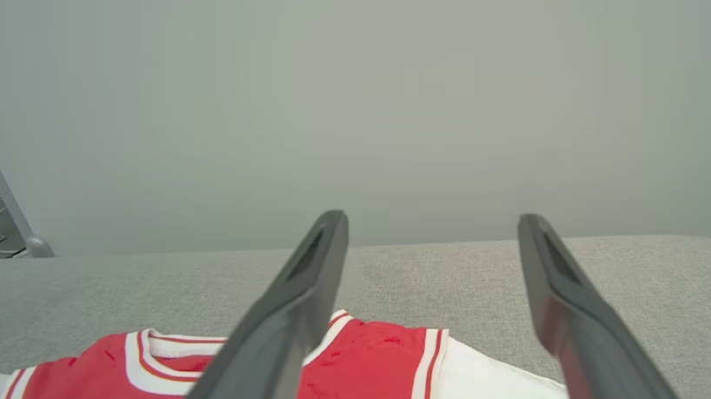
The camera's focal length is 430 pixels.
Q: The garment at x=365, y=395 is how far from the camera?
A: Around 26.7 cm
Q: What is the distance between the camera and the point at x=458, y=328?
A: Around 31.3 cm
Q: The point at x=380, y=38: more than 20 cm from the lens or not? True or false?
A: True
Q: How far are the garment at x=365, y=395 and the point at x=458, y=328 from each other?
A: Around 8.6 cm
